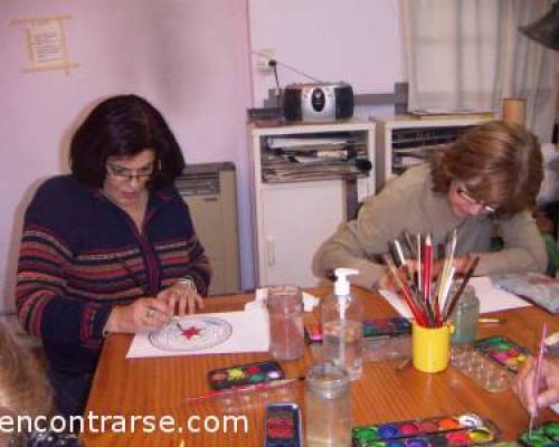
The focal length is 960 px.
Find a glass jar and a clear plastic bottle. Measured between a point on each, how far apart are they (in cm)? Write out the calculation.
Glass jar: at (285, 322), depth ≈ 159.5 cm
Clear plastic bottle: at (343, 326), depth ≈ 156.4 cm
Offset in the image plane ≈ 9.5 cm
Depth offset = 159.5 - 156.4 = 3.1 cm
Total distance = sqrt(offset in the image plane^2 + depth offset^2) = sqrt(9.5^2 + 3.1^2) = 10.0 cm
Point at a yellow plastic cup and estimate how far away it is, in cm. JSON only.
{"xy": [430, 348], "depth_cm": 150.8}
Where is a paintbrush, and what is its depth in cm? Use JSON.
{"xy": [245, 389], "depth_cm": 145.9}
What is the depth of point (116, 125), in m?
1.810
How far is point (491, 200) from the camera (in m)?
1.923
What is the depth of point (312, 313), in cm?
174.2
